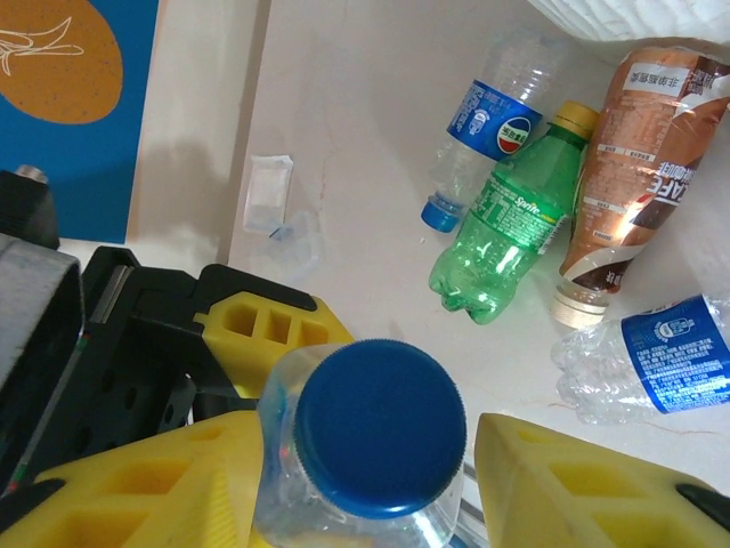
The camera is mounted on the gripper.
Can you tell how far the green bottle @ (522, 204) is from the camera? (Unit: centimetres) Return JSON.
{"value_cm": 28.8}

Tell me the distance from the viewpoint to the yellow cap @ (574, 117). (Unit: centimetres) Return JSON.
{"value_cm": 28.3}

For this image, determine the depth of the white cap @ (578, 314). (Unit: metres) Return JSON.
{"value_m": 0.284}

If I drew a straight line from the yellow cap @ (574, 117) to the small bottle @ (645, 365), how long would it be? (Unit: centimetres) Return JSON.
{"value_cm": 15.7}

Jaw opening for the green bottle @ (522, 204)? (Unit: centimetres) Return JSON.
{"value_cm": 5.5}

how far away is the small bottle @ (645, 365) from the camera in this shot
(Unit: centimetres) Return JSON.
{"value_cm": 23.2}

